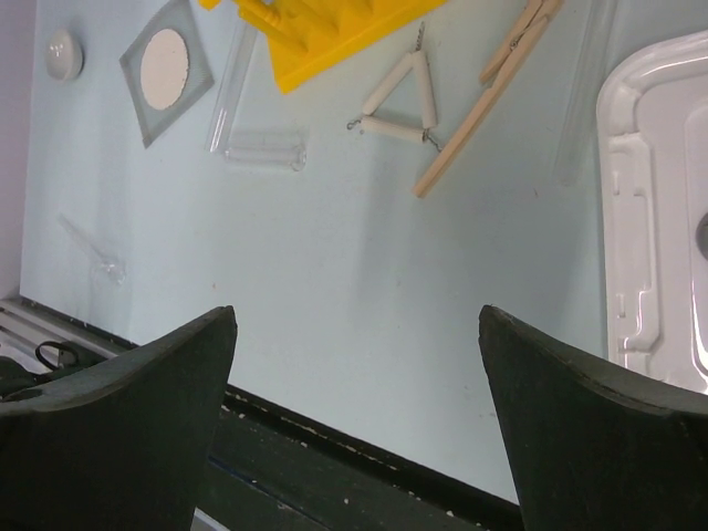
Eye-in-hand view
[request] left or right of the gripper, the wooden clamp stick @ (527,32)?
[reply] That's right.
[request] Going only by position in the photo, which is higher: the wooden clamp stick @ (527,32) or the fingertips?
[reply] The wooden clamp stick @ (527,32) is higher in the photo.
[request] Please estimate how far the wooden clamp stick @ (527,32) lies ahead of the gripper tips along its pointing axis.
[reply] 20.7 centimeters or so.
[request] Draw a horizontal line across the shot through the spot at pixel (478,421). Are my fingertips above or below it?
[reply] The fingertips appear above the spot at pixel (478,421) in the shot.
